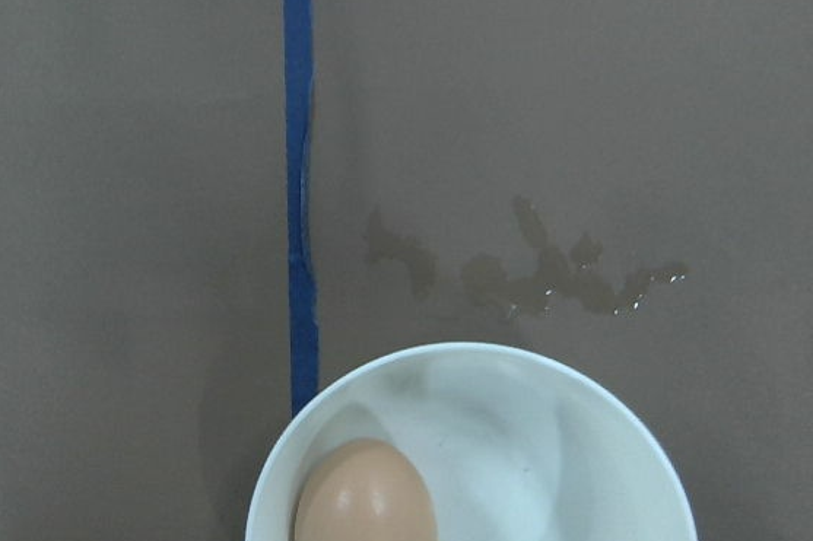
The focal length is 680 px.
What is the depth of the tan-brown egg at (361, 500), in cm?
21.1
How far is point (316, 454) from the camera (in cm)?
21.4
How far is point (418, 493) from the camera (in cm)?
21.1
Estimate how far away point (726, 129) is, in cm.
22.1
